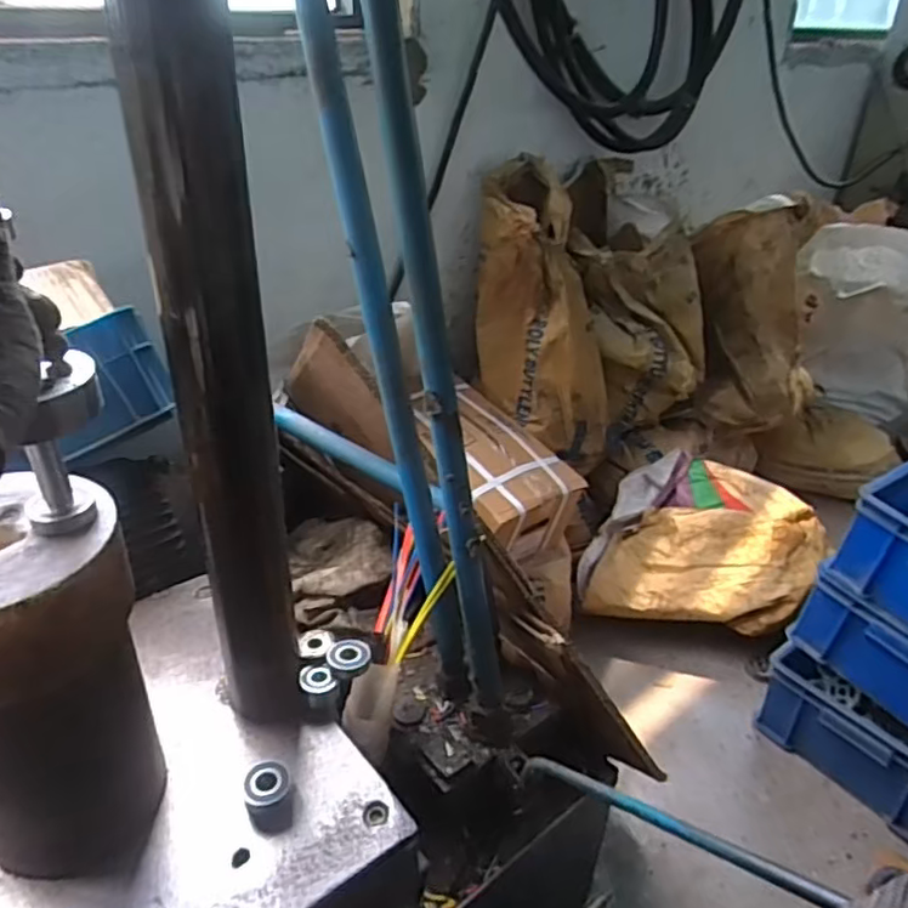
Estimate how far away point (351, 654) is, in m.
0.66
